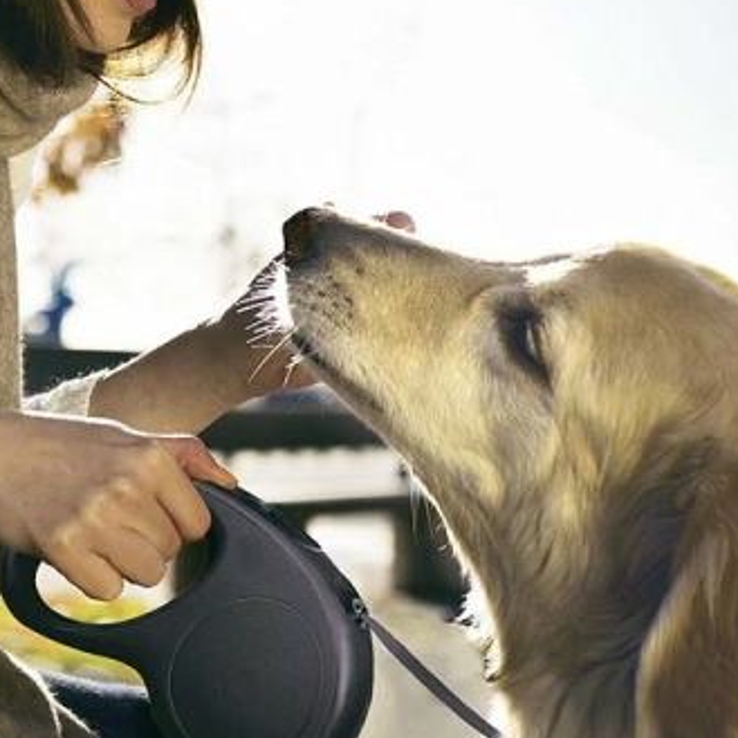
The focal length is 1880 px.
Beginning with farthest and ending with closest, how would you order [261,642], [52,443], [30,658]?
[30,658], [261,642], [52,443]

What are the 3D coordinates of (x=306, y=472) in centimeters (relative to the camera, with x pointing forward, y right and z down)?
(1650, -55, 90)

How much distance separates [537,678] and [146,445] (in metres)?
0.90

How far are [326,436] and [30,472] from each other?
6.04 m

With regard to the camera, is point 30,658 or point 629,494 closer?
point 629,494

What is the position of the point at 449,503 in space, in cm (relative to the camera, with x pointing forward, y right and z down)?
(300, 13, 21)

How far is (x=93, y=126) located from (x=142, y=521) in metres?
5.26

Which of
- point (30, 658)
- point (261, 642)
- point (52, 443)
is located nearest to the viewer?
point (52, 443)

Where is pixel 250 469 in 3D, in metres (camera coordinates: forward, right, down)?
(15.24, -0.96, 0.81)

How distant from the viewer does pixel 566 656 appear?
9.16ft

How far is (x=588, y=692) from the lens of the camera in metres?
2.72

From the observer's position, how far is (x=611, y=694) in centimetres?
268

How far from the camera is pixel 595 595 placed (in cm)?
278

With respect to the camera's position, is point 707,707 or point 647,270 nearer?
point 707,707

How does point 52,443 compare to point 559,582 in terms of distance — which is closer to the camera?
point 52,443

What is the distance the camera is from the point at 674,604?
237 cm

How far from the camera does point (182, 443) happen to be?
238 centimetres

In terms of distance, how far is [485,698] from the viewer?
648cm

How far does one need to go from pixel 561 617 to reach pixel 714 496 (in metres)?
0.40

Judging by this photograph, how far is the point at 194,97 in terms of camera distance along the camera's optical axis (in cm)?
349

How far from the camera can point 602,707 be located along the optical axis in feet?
8.81

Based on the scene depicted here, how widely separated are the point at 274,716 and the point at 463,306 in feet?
2.45

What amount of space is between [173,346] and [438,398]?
0.49m
